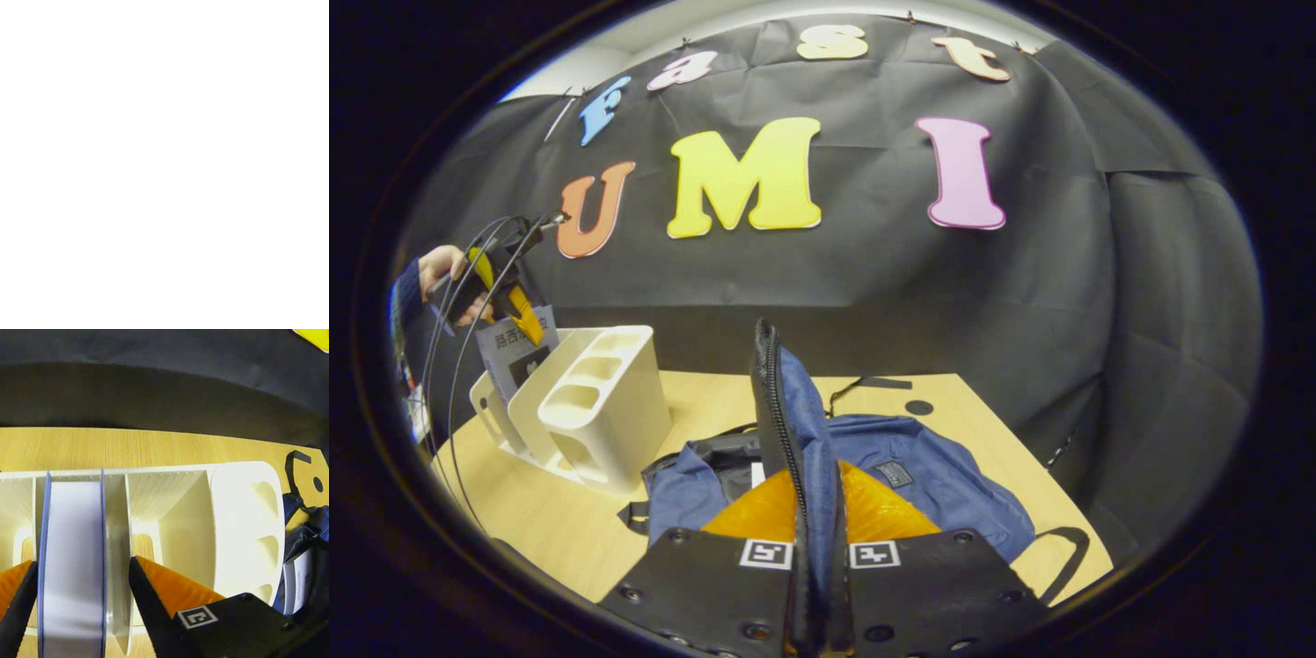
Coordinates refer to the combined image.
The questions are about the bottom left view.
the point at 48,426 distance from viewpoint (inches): 15
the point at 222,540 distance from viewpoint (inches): 8
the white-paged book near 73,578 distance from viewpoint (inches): 4
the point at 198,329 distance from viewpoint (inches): 9
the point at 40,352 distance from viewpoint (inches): 8
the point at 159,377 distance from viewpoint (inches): 12
